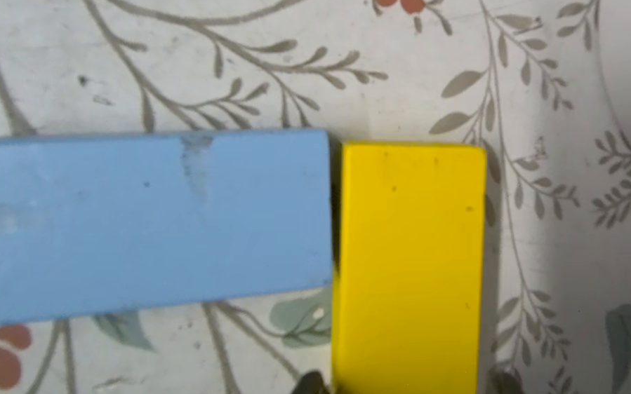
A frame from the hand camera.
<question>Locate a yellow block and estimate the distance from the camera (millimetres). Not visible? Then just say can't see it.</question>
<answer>column 412, row 299, 97 millimetres</answer>
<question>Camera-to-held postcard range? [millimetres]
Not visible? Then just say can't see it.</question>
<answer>can't see it</answer>
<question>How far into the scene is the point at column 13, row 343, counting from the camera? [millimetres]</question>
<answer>The point at column 13, row 343 sits about 108 millimetres away.</answer>
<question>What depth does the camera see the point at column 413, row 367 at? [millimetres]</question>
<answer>I'd say 99 millimetres.</answer>
